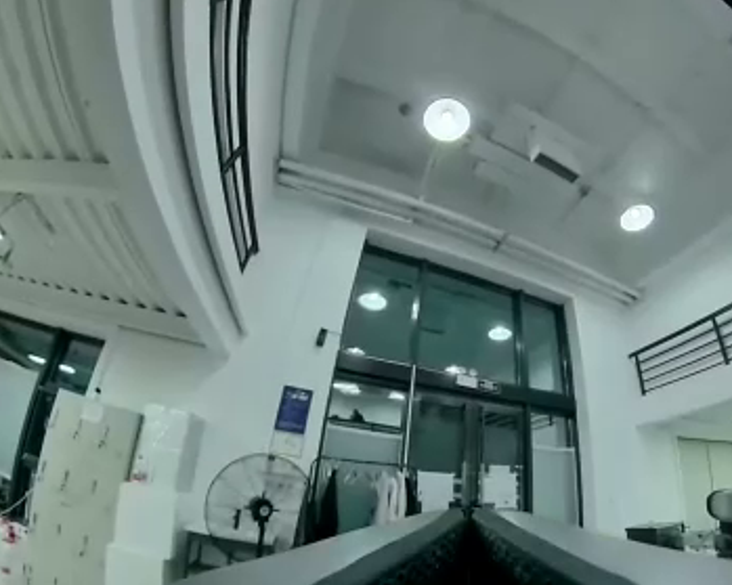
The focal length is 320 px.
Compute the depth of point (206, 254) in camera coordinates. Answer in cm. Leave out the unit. 241
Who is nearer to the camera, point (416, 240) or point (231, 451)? point (231, 451)
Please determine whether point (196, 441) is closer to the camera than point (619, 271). yes
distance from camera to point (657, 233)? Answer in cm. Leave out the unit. 450
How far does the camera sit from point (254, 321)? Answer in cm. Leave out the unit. 366
